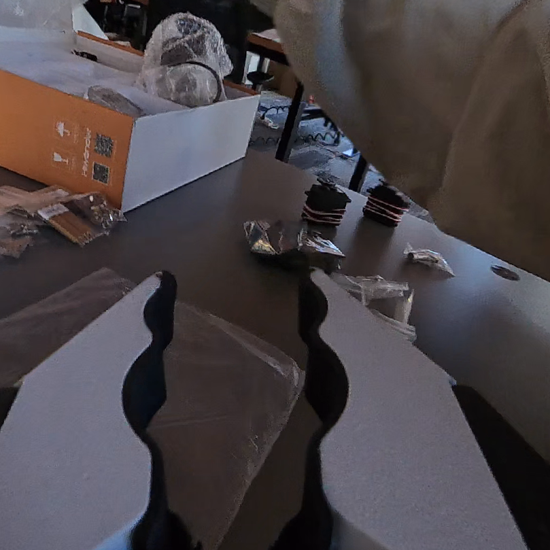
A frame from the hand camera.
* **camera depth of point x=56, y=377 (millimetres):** 92
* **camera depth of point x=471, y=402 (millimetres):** 92
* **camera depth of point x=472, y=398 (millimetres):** 92
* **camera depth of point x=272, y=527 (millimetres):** 244
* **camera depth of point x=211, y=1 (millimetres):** 2284
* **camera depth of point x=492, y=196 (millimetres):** 436
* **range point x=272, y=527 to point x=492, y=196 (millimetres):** 308
